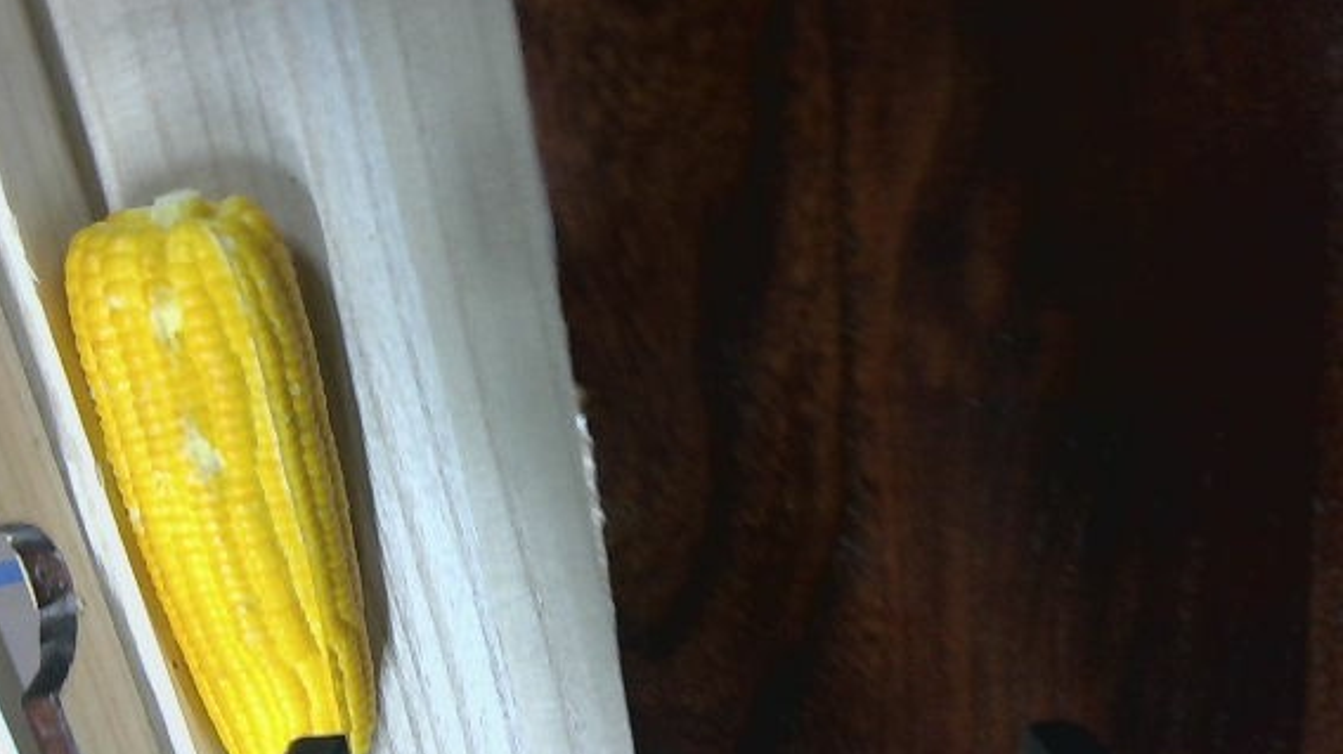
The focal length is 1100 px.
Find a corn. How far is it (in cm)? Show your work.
Location: (195, 343)
Endpoints: (130, 529), (338, 474)
Size in the image = sqrt((338 - 130)^2 + (529 - 474)^2) = 215 px
Actual size: about 5.3 cm
Distance = focal length * actual size / size in the image = 1100 * 5.3 / 215 = 27.1 cm
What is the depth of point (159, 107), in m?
0.282
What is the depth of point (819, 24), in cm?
19.4
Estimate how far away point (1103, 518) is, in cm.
22.1
